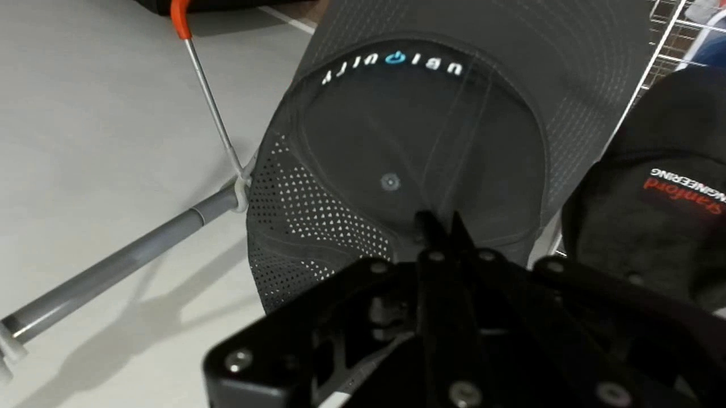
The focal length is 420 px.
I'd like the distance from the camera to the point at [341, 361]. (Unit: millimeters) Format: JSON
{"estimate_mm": 109}
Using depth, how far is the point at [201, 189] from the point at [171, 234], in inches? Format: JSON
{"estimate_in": 12.0}
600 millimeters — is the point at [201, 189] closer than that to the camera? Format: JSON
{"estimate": false}
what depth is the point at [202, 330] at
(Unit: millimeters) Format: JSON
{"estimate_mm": 554}
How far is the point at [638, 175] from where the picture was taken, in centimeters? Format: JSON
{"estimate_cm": 39.9}
